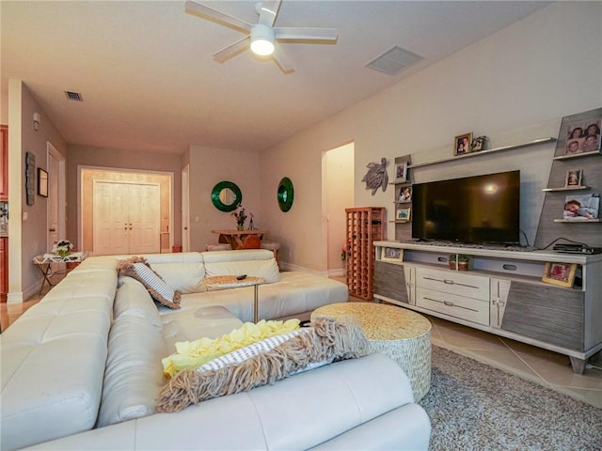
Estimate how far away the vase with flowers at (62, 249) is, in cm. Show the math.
Opposite edges: (52, 248), (73, 248)
Actual size ≈ 27.9 cm
Apparent size = 73 - 52 = 21 px
Focal length ≈ 300 px
Distance from the camera = focal length * actual size / apparent size = 300 * 27.9 / 21 = 398.6 cm
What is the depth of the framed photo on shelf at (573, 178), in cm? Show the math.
Opposite edges: (573, 169), (573, 187)
Actual size ≈ 13.3 cm
Apparent size = 187 - 169 = 18 px
Distance from the camera = focal length * actual size / apparent size = 300 * 13.3 / 18 = 221.7 cm
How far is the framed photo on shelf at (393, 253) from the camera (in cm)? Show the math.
Opposite edges: (380, 253), (403, 255)
Actual size ≈ 26.5 cm
Apparent size = sqrt((403 - 380)^2 + (255 - 253)^2) = 23 px
Distance from the camera = focal length * actual size / apparent size = 300 * 26.5 / 23 = 345.7 cm
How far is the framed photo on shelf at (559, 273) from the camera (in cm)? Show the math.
Opposite edges: (542, 275), (575, 275)
Actual size ≈ 23.2 cm
Apparent size = 575 - 542 = 33 px
Distance from the camera = focal length * actual size / apparent size = 300 * 23.2 / 33 = 210.9 cm
